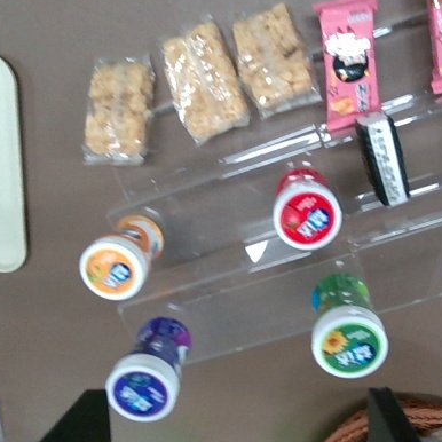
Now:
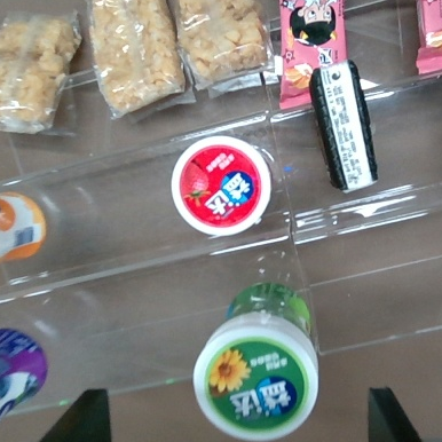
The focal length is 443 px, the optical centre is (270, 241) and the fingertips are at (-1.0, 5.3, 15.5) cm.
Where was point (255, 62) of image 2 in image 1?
[305, 94]
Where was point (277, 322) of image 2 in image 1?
[360, 311]
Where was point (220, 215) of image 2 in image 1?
[308, 237]
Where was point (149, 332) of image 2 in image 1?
[258, 311]
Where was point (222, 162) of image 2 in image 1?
[308, 203]
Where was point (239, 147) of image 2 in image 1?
[318, 191]
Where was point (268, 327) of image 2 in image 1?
[356, 316]
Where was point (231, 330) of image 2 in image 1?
[334, 319]
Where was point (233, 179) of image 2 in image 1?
[315, 213]
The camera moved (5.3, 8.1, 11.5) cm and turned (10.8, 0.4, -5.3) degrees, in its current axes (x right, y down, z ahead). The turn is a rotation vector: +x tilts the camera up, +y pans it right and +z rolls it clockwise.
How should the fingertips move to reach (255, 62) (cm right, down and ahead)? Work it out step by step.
Match in image 1: (305, 94)
Lens distortion: small
Corrected for the turn = (305, 94) rotated by (-10.8, -0.4, 5.3) degrees = (310, 186)
Disparity in y = 186 - 62 = 124 px
Pixels from centre = 186 - 241 = -55 px
Depth = (focal length * move down - pixels from centre * move ahead) / disparity = (443 * 8.1 - (-55) * 11.5) / 124 = (3588.3 - (-632.5)) / 124 = 4220.8 / 124 = 34.0 cm
Right of the camera = (x - centre x) * depth / focal length = (255 - 270) * 34.0 / 443 = -1.2 cm
Down from the camera = (y - centre y) * depth / focal length = (62 - 241) * 34.0 / 443 = -13.7 cm
Offset = (right, down, depth) - fingertips = (-1.2, -13.7, 34.0) - (-1.0, 5.3, 15.5) = (-0.2, -19.0, 18.5) cm
Between the fingers? no
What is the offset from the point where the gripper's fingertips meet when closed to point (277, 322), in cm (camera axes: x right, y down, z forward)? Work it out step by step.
Match in image 1: (360, 311)
Lens distortion: small
Corrected for the turn = (360, 311) rotated by (-10.8, -0.4, 5.3) degrees = (350, 409)
Disparity in y = 409 - 322 = 87 px
Pixels from centre = 409 - 241 = 168 px
Depth = (focal length * move down - pixels from centre * move ahead) / disparity = (443 * 8.1 - 168 * 11.5) / 87 = (3588.3 - 1932) / 87 = 1656.3 / 87 = 19.0 cm
Right of the camera = (x - centre x) * depth / focal length = (277 - 270) * 19.0 / 443 = 0.3 cm
Down from the camera = (y - centre y) * depth / focal length = (322 - 241) * 19.0 / 443 = 3.5 cm
Offset = (right, down, depth) - fingertips = (0.3, 3.5, 19.0) - (-1.0, 5.3, 15.5) = (1.3, -1.8, 3.5) cm
Between the fingers? no
